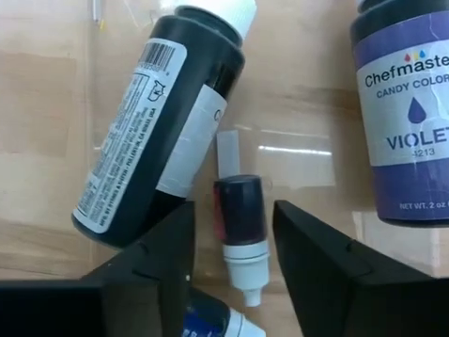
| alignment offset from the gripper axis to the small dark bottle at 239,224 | 0.0 centimetres left; 0.2 centimetres down |
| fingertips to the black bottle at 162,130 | 2.5 centimetres left; 3.3 centimetres up; 0.5 centimetres back |
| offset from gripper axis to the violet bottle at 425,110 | 6.0 centimetres right; 3.8 centimetres up |
